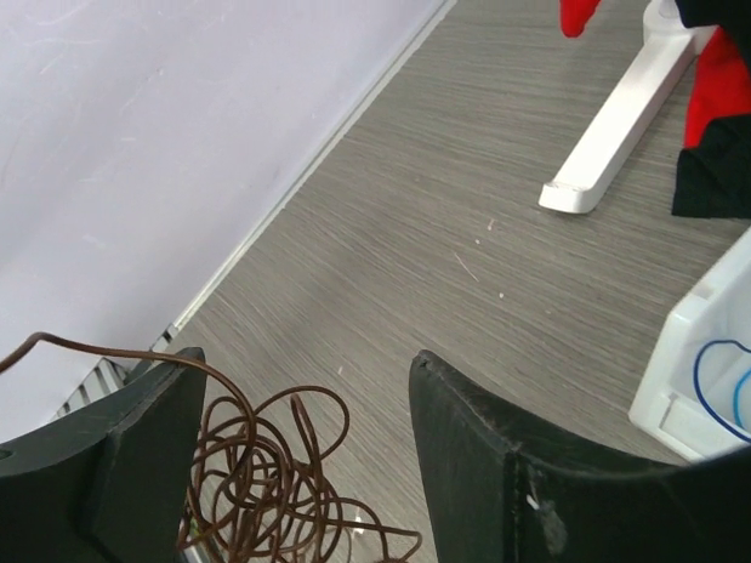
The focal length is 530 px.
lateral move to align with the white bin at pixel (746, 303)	right by 0.205 m
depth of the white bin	0.242 m
